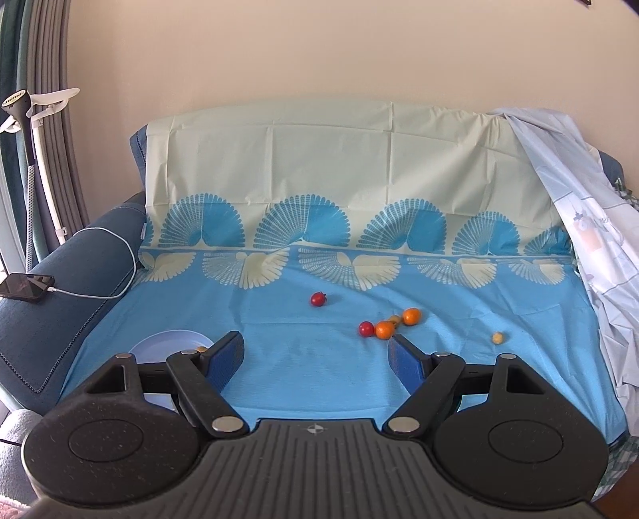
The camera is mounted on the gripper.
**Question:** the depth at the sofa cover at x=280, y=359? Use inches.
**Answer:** ~20.1 inches

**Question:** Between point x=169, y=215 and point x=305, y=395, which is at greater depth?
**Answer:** point x=169, y=215

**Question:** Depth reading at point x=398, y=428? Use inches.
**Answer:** ~2.2 inches

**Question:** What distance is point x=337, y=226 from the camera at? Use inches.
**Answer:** ~30.2 inches

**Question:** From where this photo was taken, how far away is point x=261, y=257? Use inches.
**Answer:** ~30.7 inches

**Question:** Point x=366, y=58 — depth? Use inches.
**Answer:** ~29.0 inches

